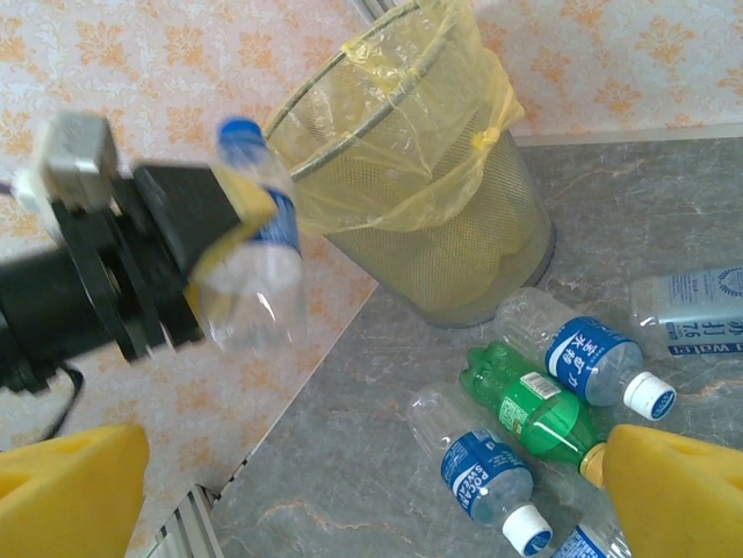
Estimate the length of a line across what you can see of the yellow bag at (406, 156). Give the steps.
True size ≈ 36.4 cm
Endpoints: (349, 41), (488, 319)
Apparent size = √((488 - 349)² + (319 - 41)²) = 311 px
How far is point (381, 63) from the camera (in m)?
0.534
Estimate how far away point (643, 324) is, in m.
0.356
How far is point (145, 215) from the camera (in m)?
0.207
